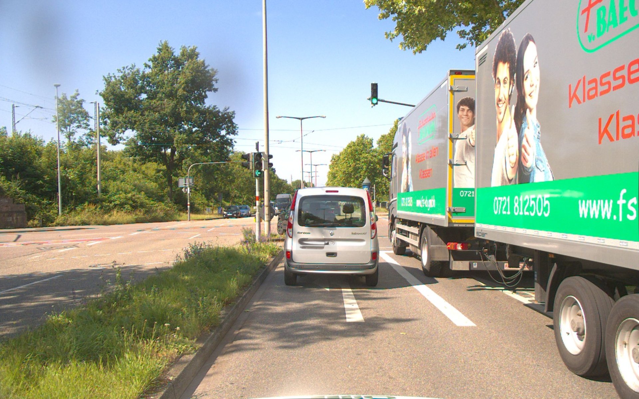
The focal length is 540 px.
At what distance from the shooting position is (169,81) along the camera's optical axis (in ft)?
220

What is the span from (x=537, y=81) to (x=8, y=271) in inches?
554

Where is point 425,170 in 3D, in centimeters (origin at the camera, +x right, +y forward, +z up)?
(218, 1160, 52)

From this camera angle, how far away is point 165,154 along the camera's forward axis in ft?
229

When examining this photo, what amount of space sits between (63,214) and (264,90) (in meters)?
27.1

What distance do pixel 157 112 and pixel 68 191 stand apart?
99.9 feet

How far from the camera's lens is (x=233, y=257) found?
1224 centimetres

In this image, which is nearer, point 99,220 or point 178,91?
point 99,220

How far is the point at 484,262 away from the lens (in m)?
9.29

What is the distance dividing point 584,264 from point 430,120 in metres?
6.41

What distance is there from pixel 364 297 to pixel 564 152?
453 cm

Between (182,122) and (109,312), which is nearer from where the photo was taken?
(109,312)

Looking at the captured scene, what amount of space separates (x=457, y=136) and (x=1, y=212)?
3821 centimetres

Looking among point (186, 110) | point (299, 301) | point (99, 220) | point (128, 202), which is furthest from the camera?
point (186, 110)

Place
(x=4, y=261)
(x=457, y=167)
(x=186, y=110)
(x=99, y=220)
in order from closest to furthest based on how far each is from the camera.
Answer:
(x=457, y=167) → (x=4, y=261) → (x=99, y=220) → (x=186, y=110)

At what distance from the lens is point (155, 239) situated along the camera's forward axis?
25.0 m

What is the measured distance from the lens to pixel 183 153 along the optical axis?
6884 centimetres

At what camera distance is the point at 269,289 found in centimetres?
947

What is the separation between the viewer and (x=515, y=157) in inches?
249

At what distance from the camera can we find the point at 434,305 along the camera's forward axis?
7.94 meters

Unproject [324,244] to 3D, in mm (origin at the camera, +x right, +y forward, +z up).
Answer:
(-1, 9386, -801)

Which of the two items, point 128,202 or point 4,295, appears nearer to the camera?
point 4,295

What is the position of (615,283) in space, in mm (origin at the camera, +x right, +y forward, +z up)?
(2787, 5145, -801)
